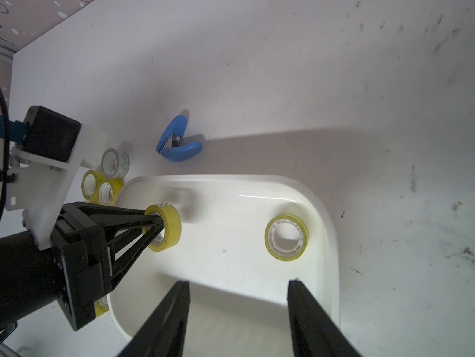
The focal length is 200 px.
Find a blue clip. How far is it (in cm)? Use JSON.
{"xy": [175, 153], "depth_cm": 26.4}
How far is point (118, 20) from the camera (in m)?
0.375
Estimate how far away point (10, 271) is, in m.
0.130
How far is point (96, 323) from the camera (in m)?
0.335
